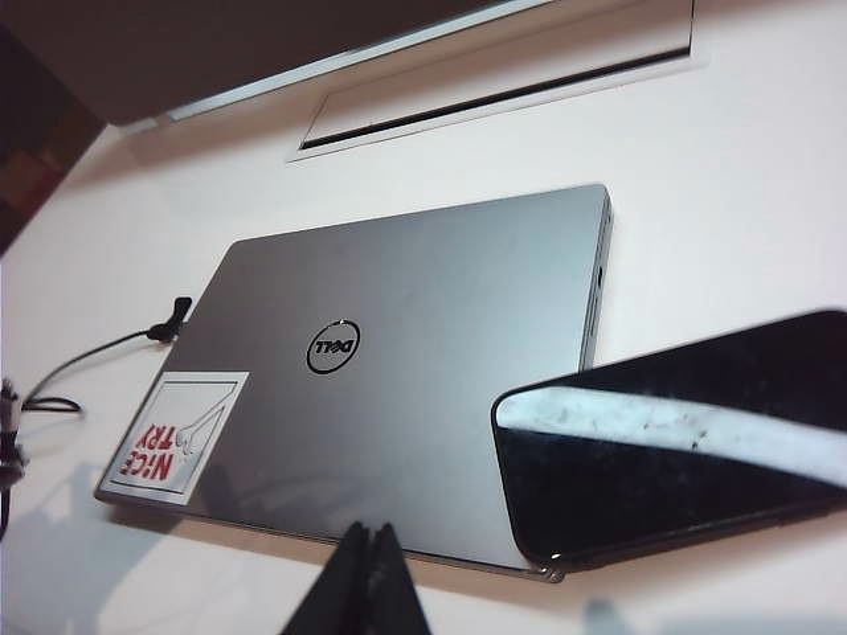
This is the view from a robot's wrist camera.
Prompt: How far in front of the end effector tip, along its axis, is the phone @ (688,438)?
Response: Close to 12.5 cm.

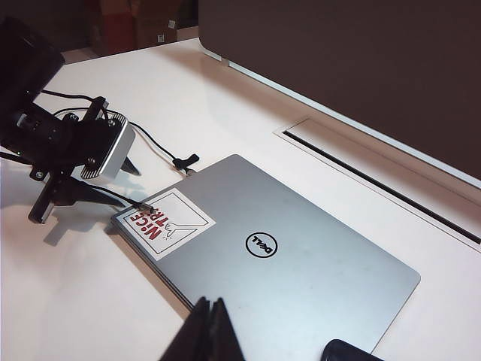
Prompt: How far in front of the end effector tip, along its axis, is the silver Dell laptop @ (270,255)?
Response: Close to 24.4 cm.

